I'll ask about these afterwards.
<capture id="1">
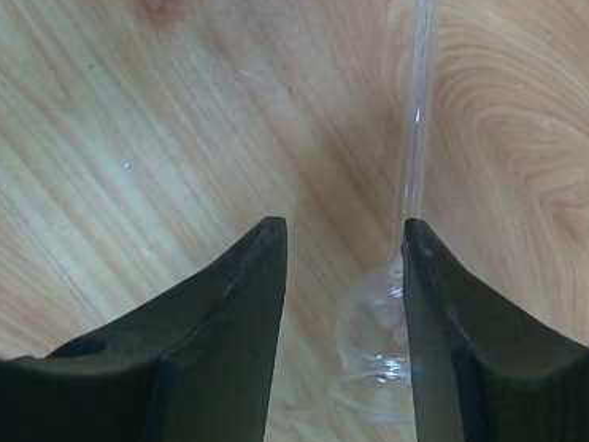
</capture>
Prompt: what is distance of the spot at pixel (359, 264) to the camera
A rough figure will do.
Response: Approx. 0.17 m

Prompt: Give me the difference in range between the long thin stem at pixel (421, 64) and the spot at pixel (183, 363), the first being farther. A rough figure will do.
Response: Approx. 0.09 m

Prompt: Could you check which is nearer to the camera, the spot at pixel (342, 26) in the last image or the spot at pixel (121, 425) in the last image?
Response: The spot at pixel (121, 425) in the last image

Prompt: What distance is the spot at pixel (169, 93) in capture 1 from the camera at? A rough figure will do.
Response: Approx. 0.16 m

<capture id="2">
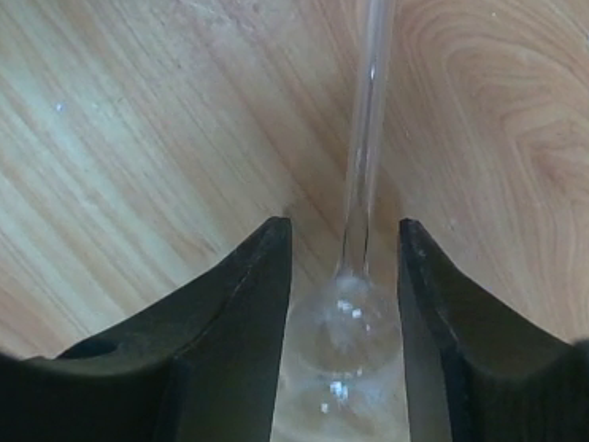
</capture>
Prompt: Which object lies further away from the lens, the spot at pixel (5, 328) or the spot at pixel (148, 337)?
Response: The spot at pixel (5, 328)

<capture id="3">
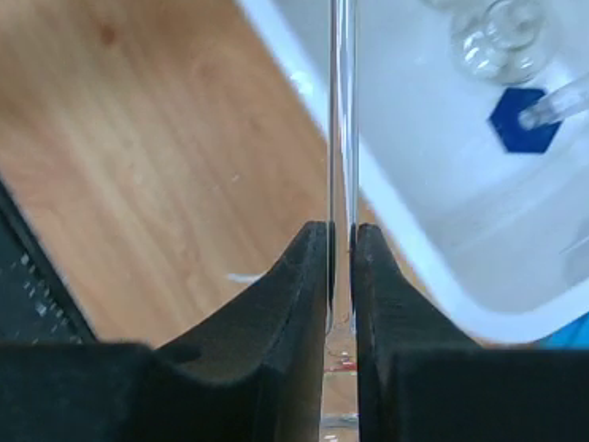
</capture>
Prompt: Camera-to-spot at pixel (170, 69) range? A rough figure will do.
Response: Approx. 0.46 m

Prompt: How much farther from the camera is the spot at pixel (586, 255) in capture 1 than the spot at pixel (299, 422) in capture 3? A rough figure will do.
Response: 0.09 m

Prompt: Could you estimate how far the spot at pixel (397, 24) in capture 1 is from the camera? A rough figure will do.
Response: Approx. 0.16 m

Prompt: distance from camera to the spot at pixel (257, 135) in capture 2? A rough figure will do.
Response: Approx. 0.15 m

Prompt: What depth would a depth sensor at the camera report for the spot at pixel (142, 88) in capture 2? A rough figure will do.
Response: Approx. 0.15 m

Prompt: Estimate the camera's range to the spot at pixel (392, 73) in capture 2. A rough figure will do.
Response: Approx. 0.15 m

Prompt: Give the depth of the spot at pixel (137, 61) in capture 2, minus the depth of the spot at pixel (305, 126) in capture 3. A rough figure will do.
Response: -0.32 m

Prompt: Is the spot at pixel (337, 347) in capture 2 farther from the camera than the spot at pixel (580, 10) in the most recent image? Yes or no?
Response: No

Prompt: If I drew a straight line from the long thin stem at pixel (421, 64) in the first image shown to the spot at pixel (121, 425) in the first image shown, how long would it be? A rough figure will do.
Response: Approx. 0.13 m

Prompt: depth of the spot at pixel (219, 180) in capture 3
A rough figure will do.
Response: Approx. 0.46 m

